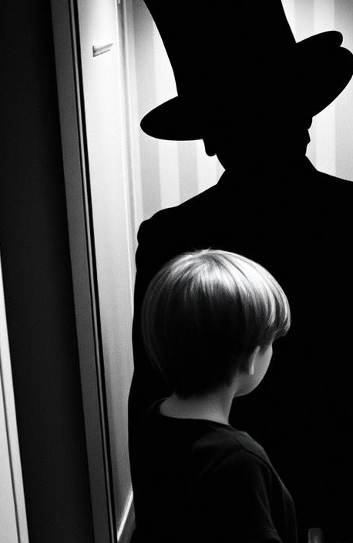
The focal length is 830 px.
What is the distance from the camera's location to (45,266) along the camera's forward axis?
137cm

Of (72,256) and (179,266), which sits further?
(72,256)

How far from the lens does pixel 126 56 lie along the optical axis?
1.27 m

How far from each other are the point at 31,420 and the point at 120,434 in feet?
0.51

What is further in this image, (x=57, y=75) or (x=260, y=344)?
(x=57, y=75)

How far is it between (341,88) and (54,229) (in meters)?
0.50

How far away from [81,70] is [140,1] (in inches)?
5.3

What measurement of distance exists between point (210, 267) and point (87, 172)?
38cm

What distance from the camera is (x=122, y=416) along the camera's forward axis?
1389 millimetres

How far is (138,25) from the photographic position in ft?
4.13

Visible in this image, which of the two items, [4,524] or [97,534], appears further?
[97,534]

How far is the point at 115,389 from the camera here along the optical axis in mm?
1374

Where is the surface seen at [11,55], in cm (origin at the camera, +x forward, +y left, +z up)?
(131, 25, 33)

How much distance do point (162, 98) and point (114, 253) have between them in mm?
253

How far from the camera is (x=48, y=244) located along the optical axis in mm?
1359

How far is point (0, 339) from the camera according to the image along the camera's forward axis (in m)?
1.02

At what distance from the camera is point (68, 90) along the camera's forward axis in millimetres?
1276

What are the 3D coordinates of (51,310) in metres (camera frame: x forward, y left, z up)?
(1.38, 0.21, -0.06)

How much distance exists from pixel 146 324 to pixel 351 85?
1.65 ft

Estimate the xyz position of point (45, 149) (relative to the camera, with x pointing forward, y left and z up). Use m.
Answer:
(1.33, 0.20, 0.19)

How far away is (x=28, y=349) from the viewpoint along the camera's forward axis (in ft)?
4.59
